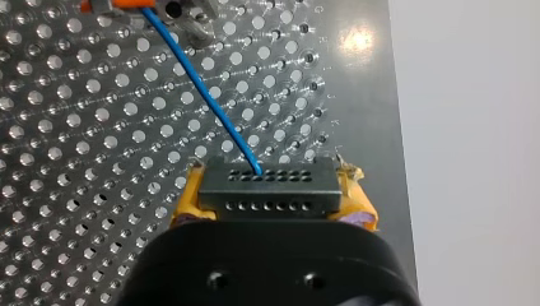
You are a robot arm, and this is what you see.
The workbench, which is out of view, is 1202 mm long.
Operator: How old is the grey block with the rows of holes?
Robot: The photo can't tell us how old the block is.
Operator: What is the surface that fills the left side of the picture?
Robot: It is a shiny metal panel covered with rows of round holes.
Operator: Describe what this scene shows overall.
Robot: A dark gripper reaches in from the bottom of the view, with a grey block that has rows of holes in front of it and yellow material on either side. A thin blue cable runs from the block up to an orange and metallic part at the top. Behind them is a perforated metal panel, with a plain pale area on the right.
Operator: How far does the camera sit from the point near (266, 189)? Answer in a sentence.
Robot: It's about 118 mm away.
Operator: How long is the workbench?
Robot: The workbench is 1202 mm long.
